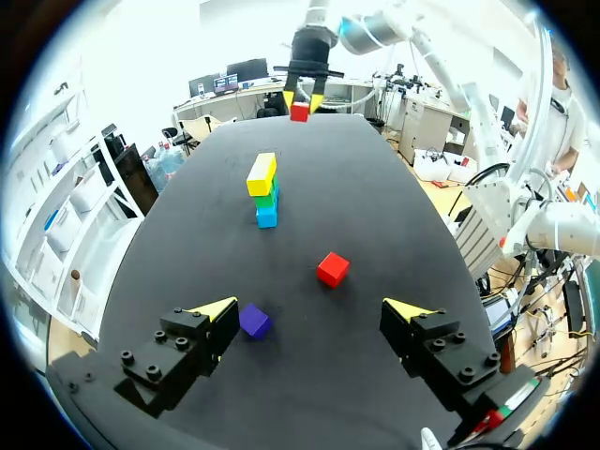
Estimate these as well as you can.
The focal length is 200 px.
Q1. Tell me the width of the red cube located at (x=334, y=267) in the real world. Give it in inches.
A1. Around 1.3 in across.

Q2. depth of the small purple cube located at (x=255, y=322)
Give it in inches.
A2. It's roughly 8.0 in from the lens.

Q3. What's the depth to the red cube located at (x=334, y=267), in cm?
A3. 25.0 cm, roughly.

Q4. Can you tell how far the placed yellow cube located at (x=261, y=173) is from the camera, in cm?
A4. Roughly 29.4 cm from the viewpoint.

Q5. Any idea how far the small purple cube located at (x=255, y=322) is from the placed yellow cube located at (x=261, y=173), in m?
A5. Roughly 0.215 m.

